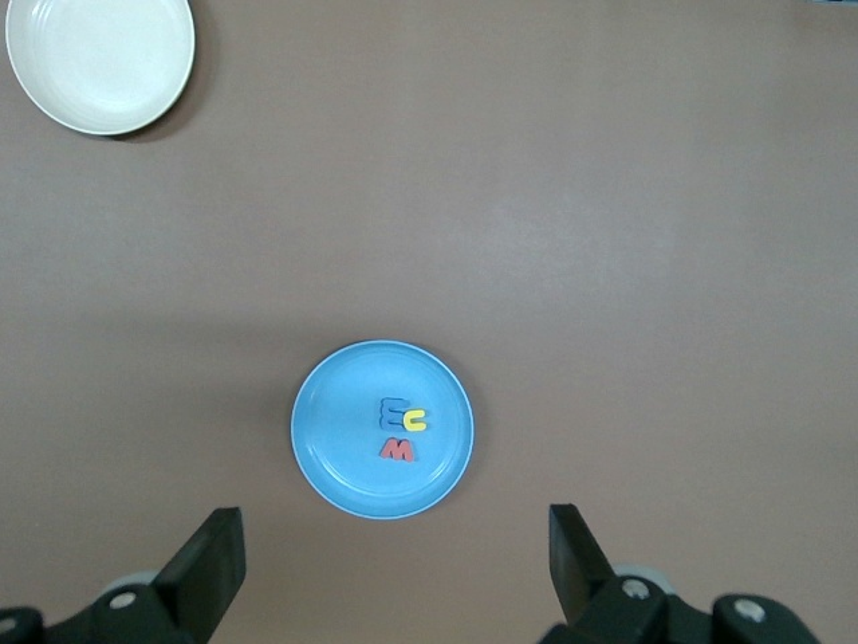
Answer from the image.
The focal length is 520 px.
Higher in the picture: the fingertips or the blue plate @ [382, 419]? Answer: In the picture, the blue plate @ [382, 419] appears higher than the fingertips.
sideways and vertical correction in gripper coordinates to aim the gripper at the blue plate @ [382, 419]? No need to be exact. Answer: Shift 4 centimetres left and 9 centimetres down.
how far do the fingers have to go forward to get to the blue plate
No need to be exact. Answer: 40 centimetres or so.
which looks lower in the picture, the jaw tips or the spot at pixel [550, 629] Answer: In the picture, the spot at pixel [550, 629] appears lower than the jaw tips.
